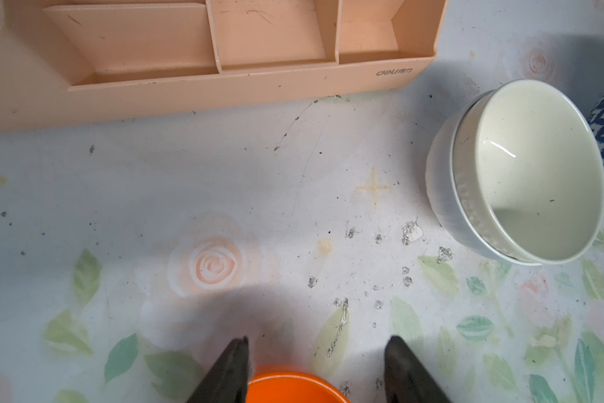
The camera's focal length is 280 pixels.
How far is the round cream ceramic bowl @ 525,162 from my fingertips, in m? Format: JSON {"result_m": 0.217}
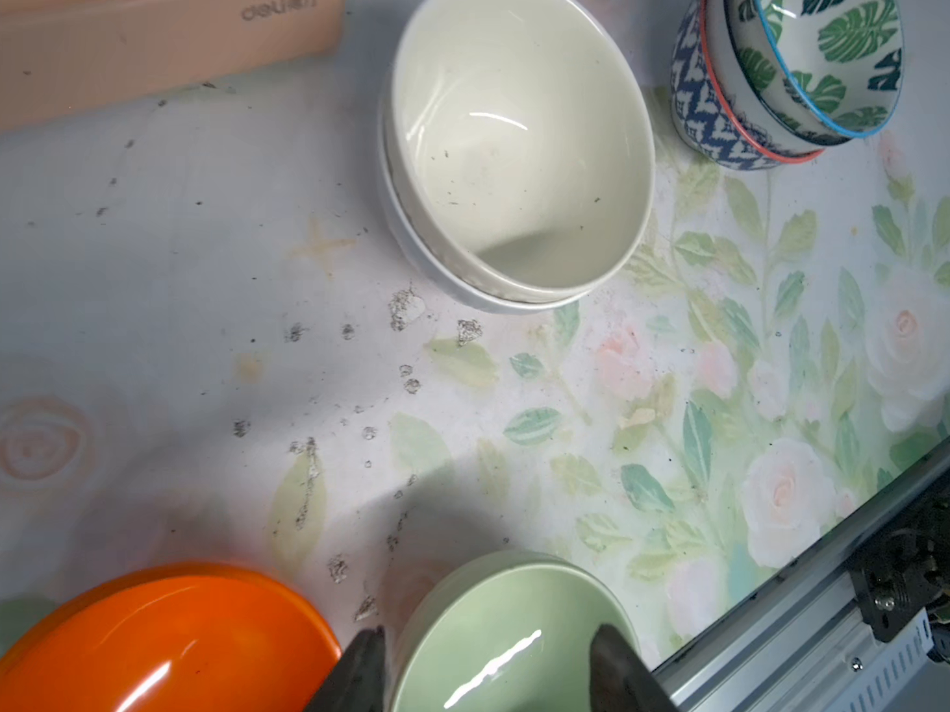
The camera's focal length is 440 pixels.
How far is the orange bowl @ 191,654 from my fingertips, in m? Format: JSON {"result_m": 0.154}
